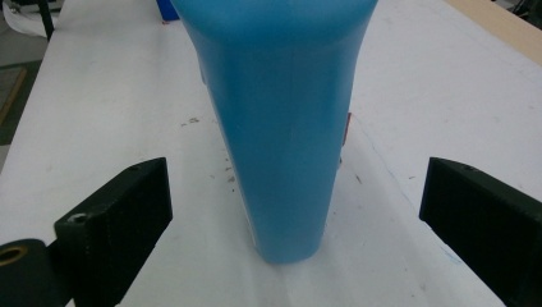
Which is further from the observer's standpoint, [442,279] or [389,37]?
[389,37]

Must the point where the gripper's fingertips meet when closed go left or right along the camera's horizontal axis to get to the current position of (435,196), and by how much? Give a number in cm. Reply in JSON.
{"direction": "right", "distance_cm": 4.5}

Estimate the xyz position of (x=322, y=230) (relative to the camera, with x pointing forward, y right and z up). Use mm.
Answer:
(148, 28, -41)

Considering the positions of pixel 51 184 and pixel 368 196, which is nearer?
pixel 368 196

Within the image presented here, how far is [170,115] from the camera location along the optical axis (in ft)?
0.844

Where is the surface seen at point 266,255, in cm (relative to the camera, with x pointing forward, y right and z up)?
(16.3, -0.2, -6.0)

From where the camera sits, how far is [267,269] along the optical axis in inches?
6.78

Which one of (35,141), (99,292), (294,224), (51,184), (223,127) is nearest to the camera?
(99,292)

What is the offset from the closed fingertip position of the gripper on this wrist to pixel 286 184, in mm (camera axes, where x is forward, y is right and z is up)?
(-16, -3, -4)

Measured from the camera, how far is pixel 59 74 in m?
0.306

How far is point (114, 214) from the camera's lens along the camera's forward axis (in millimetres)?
66

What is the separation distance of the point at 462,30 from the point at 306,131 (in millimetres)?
346

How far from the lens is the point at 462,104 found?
24.7 centimetres

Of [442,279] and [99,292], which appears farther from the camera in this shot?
[442,279]

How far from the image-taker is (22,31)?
168.4cm

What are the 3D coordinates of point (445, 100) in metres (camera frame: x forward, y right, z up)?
(0.250, 0.159, 0.048)

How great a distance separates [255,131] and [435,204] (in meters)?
0.065

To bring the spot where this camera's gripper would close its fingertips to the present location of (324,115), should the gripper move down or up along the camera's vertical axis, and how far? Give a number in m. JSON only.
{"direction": "up", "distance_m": 0.017}

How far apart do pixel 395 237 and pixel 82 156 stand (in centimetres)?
25.2

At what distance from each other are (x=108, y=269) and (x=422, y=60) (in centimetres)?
32.0

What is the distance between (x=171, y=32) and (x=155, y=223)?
1.057 feet

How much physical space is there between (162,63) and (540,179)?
1.152 feet

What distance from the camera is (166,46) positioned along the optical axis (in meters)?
0.325

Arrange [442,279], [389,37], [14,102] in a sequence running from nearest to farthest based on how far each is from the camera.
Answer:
[442,279] < [389,37] < [14,102]

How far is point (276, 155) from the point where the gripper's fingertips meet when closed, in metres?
0.030

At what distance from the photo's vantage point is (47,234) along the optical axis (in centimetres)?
19.4

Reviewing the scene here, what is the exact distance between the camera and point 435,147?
220mm
